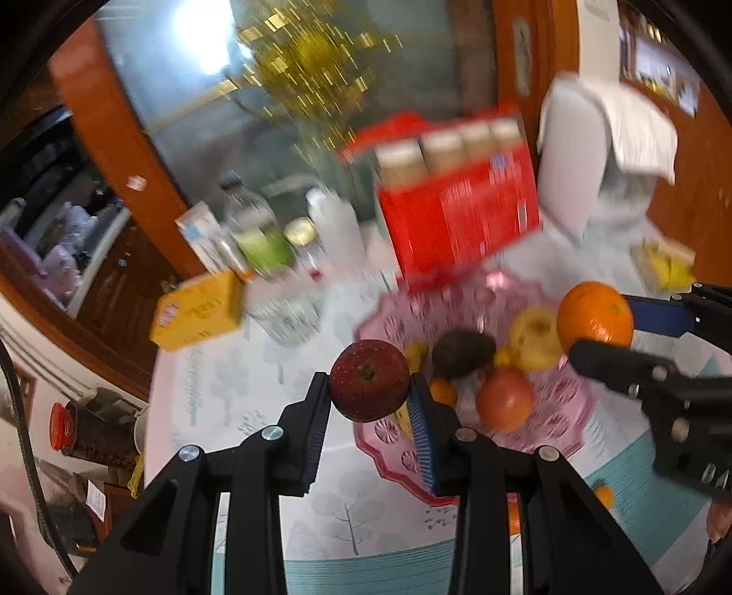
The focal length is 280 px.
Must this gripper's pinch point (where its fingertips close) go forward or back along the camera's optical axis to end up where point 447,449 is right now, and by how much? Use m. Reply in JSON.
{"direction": "back", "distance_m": 0.058}

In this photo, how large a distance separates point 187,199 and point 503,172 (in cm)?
53.0

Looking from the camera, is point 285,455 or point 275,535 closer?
point 275,535

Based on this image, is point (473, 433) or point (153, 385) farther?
point (153, 385)

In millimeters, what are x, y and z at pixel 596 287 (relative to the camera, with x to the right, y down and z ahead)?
(108, -11, 98)

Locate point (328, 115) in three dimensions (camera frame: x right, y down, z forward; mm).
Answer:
(-56, -310, 367)

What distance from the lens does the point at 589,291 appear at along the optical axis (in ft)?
0.324

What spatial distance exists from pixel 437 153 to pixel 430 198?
6.5 centimetres

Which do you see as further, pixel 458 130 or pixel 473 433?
pixel 458 130

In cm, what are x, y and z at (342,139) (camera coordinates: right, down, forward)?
(-3.5, -28.4, 40.6)

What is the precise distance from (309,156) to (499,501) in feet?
1.689

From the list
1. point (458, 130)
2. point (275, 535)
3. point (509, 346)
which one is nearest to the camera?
point (275, 535)

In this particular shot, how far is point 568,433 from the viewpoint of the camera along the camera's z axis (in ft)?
0.671

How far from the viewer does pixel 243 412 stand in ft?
1.139

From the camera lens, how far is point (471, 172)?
311 millimetres

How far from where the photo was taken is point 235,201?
35.5 centimetres

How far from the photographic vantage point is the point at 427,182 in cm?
29.9

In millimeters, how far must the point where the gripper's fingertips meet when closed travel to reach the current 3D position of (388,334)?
198

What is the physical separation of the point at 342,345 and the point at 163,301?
0.373 metres

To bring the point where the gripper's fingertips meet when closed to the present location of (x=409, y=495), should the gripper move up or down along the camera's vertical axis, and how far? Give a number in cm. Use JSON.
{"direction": "down", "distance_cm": 16.8}

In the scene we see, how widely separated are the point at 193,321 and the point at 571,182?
2.177ft

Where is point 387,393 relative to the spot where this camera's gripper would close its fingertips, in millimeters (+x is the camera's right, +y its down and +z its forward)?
(9, -4, -28)

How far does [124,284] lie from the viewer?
100.2 centimetres

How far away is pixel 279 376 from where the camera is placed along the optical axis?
37.0 centimetres

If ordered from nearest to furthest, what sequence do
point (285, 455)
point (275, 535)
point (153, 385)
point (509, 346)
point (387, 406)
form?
point (275, 535), point (285, 455), point (387, 406), point (509, 346), point (153, 385)

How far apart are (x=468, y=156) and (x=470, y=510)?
1.248ft

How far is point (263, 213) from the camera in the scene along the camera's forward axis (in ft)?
1.286
